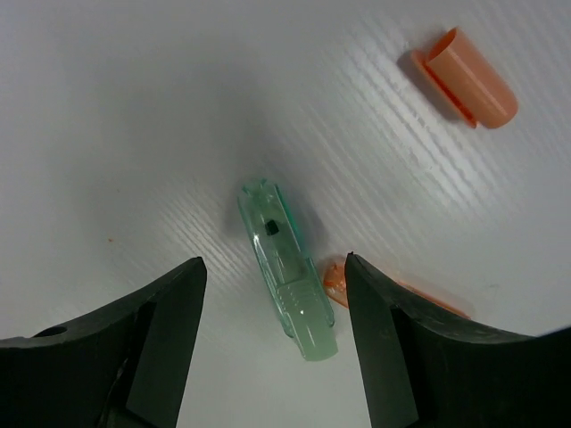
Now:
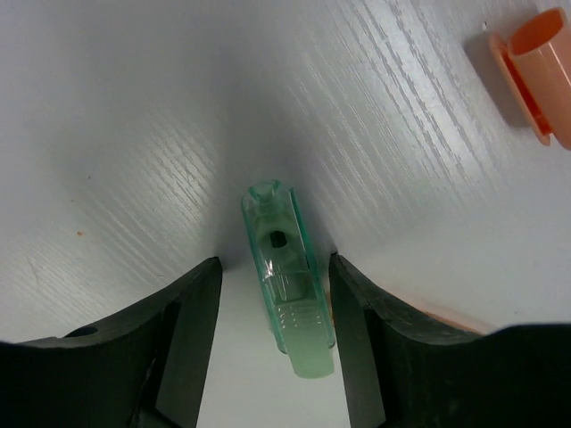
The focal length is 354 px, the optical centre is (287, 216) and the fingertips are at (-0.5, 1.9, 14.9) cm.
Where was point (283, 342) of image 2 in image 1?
[288, 327]
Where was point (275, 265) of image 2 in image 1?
[271, 251]
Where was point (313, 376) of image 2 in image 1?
[319, 358]
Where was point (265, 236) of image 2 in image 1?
[260, 227]
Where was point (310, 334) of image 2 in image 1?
[310, 314]
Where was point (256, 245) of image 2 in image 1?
[253, 235]
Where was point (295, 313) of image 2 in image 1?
[293, 293]
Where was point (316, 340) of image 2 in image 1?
[316, 319]
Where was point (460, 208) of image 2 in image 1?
[421, 191]
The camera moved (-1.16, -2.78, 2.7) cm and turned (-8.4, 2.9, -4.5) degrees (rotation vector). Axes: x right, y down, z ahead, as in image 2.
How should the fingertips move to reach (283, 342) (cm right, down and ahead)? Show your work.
Match in image 1: (288, 327)
Lens distortion: small
Without the rotation = (288, 327) rotated by (8.4, -2.9, 4.5) degrees = (264, 271)
Disparity in y = 271 − 342 = -71 px
Pixels from centre = 271 − 216 = 55 px
Depth = (focal length × move down − pixels from centre × move ahead) ÷ disparity = (354 × (-2.78) − 55 × 2.7) ÷ (-71) = (-984.12 − 148.5) ÷ (-71) = -1132.62 ÷ (-71) = 16.0 cm
Right of the camera = (x − centre x) × depth ÷ focal length = (283 − 287) × 16.0 ÷ 354 = -0.2 cm
Down from the camera = (y − centre y) × depth ÷ focal length = (342 − 216) × 16.0 ÷ 354 = 5.7 cm
Offset = (right, down, depth) − fingertips = (-0.2, 5.7, 16.0) − (-0.5, 1.9, 14.9) = (0.3, 3.8, 1.1) cm
If I closed now, would that point be between the fingertips? no
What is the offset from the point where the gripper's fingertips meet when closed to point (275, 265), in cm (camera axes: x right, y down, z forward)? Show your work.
Match in image 1: (271, 251)
Lens distortion: small
Without the rotation = (271, 251) rotated by (8.4, -2.9, 4.5) degrees = (252, 197)
Disparity in y = 197 − 265 = -68 px
Pixels from centre = 197 − 216 = -19 px
Depth = (focal length × move down − pixels from centre × move ahead) ÷ disparity = (354 × (-2.78) − (-19) × 2.7) ÷ (-68) = (-984.12 − (-51.3)) ÷ (-68) = -932.82 ÷ (-68) = 13.7 cm
Right of the camera = (x − centre x) × depth ÷ focal length = (275 − 287) × 13.7 ÷ 354 = -0.5 cm
Down from the camera = (y − centre y) × depth ÷ focal length = (265 − 216) × 13.7 ÷ 354 = 1.9 cm
Offset = (right, down, depth) − fingertips = (-0.5, 1.9, 13.7) − (-0.5, 1.9, 14.9) = (0.0, 0.0, -1.2) cm
If I closed now, would that point be between the fingertips? yes
